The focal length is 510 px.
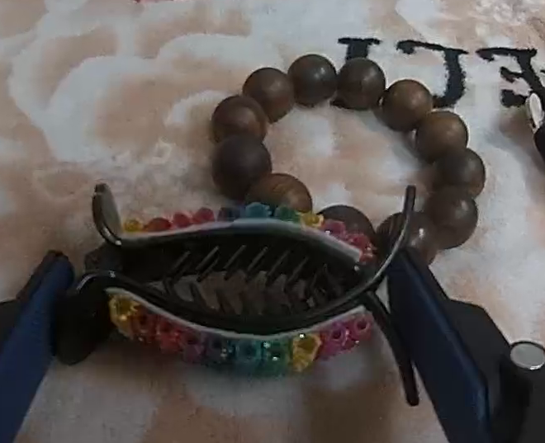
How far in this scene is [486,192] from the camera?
0.168 meters

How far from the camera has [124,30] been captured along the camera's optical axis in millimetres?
207

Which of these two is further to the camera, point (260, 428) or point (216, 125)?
point (216, 125)

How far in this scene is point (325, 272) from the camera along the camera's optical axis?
0.112 m

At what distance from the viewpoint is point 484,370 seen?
0.075 meters

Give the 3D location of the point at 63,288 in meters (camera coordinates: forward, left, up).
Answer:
(0.100, 0.043, -0.015)

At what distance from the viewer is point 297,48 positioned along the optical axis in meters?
0.213

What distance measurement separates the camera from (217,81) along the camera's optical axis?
194 millimetres

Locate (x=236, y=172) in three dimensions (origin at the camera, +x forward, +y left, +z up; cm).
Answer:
(15.1, 1.1, 1.5)

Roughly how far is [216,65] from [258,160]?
0.068 metres

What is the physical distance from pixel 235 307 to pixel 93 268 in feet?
0.101

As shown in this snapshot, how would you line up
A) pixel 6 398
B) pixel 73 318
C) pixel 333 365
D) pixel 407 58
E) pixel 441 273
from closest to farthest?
pixel 6 398 < pixel 73 318 < pixel 333 365 < pixel 441 273 < pixel 407 58

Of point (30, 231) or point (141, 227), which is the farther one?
point (30, 231)

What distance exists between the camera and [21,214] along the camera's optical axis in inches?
5.71

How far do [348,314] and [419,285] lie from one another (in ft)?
0.058

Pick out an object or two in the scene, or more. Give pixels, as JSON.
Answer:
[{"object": "brown bead bracelet", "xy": [352, 143]}]

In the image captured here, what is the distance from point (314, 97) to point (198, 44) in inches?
2.37

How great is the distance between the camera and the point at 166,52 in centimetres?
20.1
